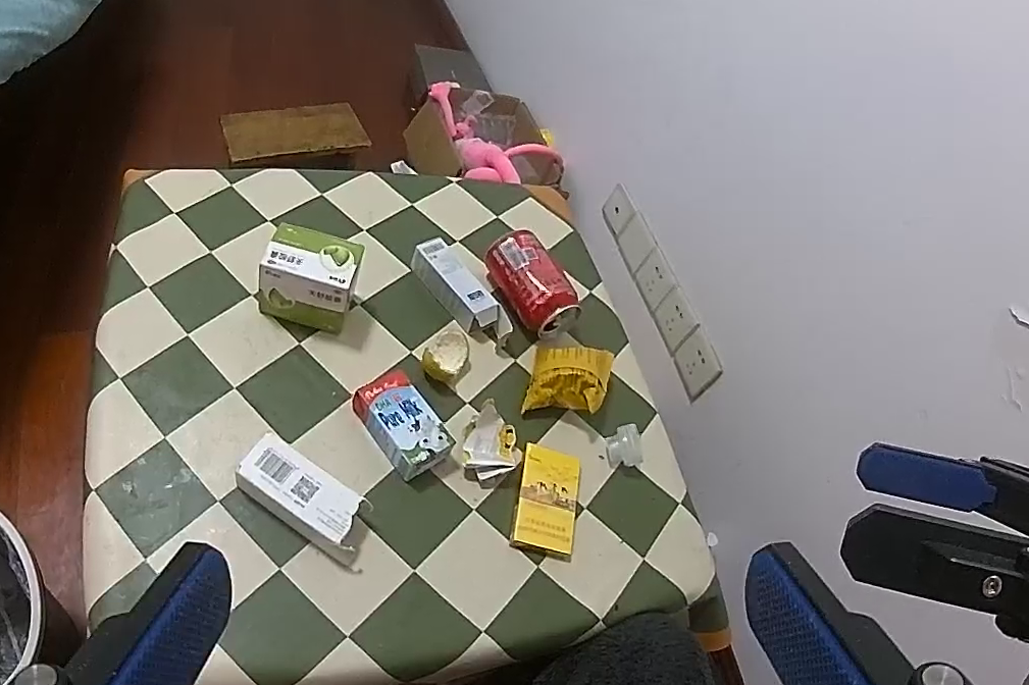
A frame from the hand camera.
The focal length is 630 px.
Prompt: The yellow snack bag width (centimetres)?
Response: About 8.0 cm

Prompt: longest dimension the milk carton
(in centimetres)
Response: About 9.3 cm

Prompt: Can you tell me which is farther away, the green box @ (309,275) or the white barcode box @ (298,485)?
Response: The green box

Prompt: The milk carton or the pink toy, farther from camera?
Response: The pink toy

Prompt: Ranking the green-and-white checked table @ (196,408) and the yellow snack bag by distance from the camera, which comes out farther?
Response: The yellow snack bag

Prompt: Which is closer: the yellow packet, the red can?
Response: The yellow packet

